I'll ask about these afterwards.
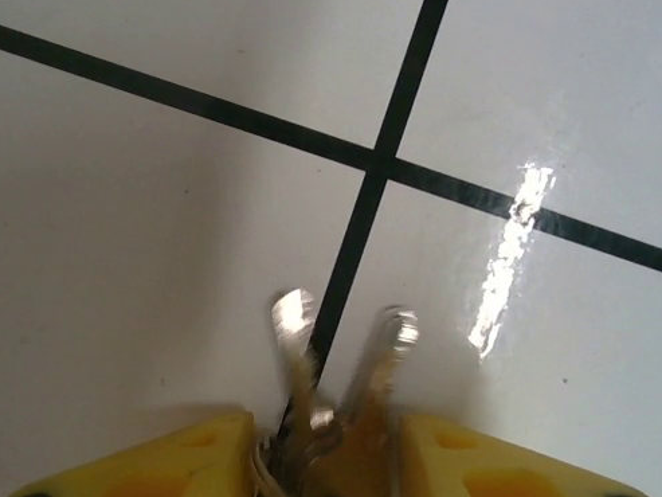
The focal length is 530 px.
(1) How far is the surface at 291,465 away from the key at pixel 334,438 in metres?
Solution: about 0.009m
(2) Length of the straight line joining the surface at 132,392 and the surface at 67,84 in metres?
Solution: about 0.054m
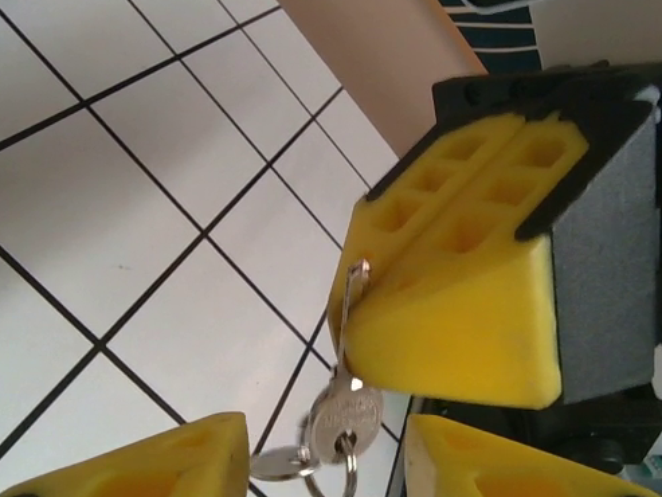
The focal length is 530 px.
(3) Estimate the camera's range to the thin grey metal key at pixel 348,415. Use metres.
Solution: about 0.104m
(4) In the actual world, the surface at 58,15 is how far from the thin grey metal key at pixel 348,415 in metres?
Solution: about 0.314m
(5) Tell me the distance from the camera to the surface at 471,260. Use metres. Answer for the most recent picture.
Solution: about 0.092m
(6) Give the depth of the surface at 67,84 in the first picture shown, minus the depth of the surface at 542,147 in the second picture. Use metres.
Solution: -0.021m
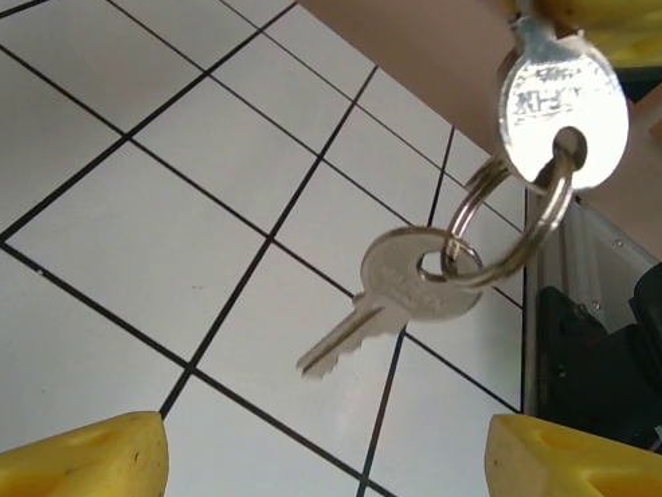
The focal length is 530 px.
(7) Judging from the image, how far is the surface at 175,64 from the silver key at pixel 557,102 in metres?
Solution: about 0.345m
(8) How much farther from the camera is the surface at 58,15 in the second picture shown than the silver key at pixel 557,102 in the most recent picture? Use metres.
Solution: 0.251m
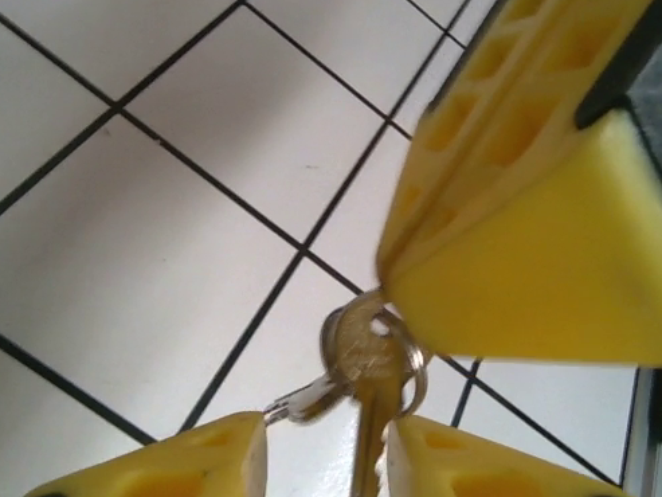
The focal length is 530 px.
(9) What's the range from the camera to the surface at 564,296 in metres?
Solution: about 0.061m
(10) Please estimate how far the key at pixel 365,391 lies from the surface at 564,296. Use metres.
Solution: about 0.046m
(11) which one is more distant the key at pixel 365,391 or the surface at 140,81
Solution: the surface at 140,81
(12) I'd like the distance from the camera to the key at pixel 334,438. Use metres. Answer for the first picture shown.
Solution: about 0.092m
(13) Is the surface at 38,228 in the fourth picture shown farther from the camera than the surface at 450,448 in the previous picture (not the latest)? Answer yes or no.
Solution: no
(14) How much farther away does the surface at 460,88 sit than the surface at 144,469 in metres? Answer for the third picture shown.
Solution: about 0.485m
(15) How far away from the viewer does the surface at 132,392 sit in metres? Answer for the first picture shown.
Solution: about 0.092m
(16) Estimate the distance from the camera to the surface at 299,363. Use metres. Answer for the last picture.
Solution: about 0.215m
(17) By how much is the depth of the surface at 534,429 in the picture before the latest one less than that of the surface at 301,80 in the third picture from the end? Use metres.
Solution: 0.408m
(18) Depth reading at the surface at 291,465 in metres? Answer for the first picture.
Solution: about 0.092m
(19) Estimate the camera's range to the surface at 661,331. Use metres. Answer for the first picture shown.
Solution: about 0.094m
